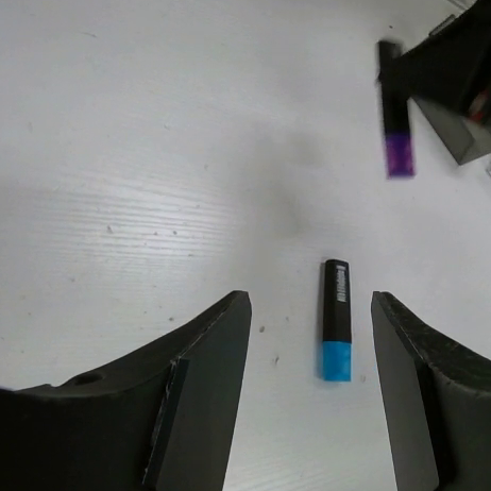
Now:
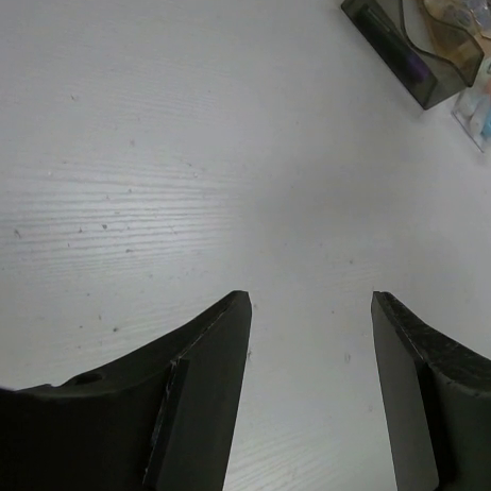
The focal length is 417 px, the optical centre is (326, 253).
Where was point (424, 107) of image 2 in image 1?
[459, 162]
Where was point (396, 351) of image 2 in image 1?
on the gripper
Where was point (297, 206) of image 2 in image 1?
[333, 236]
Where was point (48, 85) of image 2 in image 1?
[149, 114]
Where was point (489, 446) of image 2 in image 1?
on the gripper
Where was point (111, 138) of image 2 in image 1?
[189, 161]
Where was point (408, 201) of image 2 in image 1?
[435, 245]
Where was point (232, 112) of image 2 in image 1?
[289, 149]
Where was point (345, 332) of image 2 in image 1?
[363, 353]
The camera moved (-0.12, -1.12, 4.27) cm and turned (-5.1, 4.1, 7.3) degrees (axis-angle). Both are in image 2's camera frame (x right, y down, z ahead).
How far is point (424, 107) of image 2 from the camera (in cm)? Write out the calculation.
Match in image 1: (459, 162)
Lens distortion: small
With the camera's turn undone = (459, 162) rotated by (5.1, -4.1, -7.3) degrees = (415, 110)
Parallax in x = 415 − 424 = -9 px, too small to triangulate
Estimated depth ≈ 49.6 cm
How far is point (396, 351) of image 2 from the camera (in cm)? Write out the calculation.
Match in image 1: it moves with the camera, so can't triangulate
Estimated depth ≈ 9.9 cm
